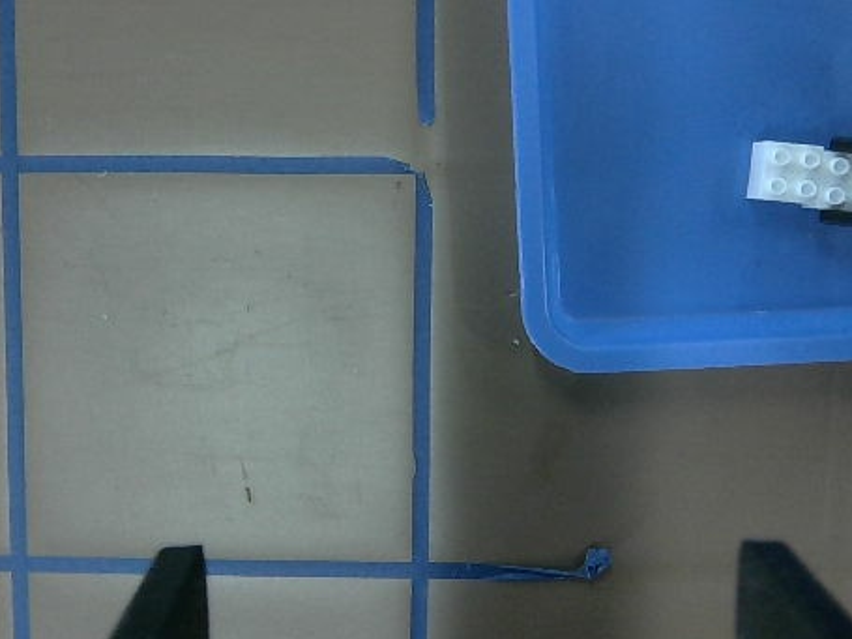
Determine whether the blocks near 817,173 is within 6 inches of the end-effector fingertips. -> no
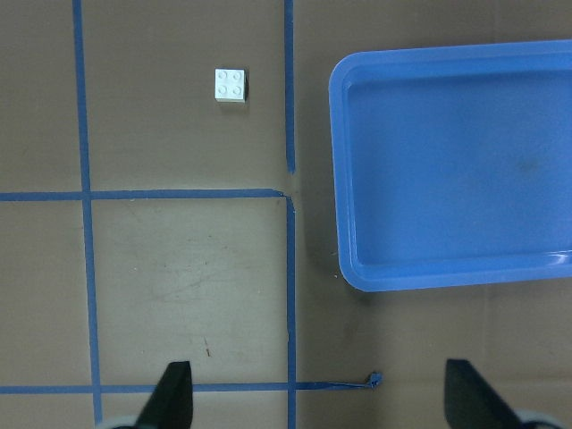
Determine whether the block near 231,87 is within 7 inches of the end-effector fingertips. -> no
